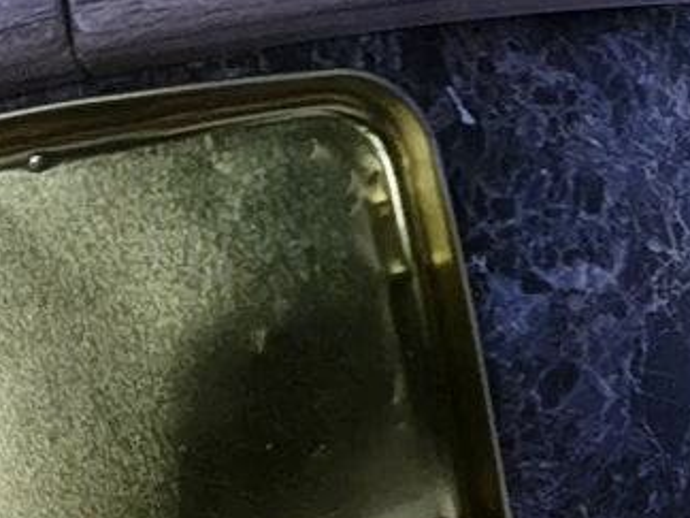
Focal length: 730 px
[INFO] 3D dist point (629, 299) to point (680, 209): 1 inch.
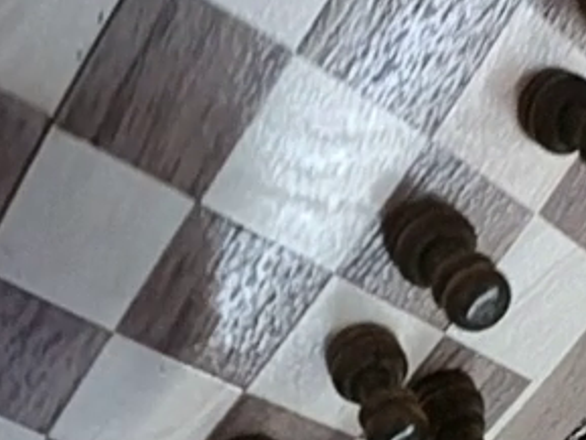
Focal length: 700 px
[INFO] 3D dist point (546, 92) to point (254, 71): 2 inches.
